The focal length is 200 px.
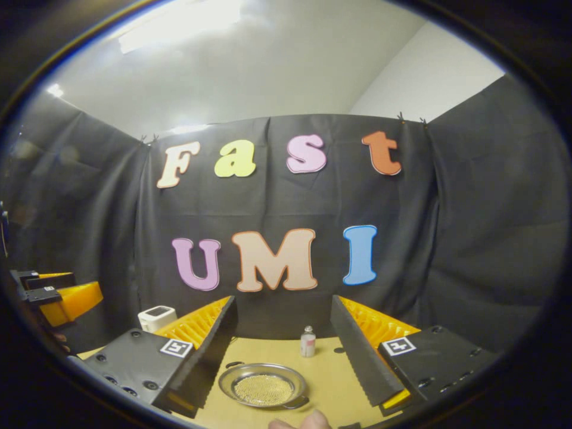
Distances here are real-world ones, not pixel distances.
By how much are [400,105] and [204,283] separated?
186.1 centimetres

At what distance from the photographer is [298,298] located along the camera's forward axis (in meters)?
0.784

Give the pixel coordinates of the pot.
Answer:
[263,385]

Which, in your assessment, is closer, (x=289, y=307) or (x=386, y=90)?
(x=289, y=307)

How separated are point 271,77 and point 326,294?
2.011m

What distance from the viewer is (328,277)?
78.8cm

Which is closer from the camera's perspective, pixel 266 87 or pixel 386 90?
pixel 386 90

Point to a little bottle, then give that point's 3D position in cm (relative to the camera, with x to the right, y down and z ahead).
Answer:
[308,342], at (9.1, 57.1, 58.9)

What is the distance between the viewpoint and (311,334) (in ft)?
2.021

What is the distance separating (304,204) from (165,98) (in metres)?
1.793

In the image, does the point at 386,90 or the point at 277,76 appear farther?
the point at 277,76

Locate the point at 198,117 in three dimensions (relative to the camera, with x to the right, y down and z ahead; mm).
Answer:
(-833, -1061, 1480)

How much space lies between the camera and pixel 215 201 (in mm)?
837

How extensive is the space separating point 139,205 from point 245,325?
2.973ft

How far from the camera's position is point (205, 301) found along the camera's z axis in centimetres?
77.7

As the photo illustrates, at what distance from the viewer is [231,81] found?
133.1 cm

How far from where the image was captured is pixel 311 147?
862mm

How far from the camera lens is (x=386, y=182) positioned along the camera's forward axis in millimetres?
824

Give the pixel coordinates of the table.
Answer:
(333,381)

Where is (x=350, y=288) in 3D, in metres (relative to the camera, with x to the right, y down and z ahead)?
(0.297, 0.380, 0.780)
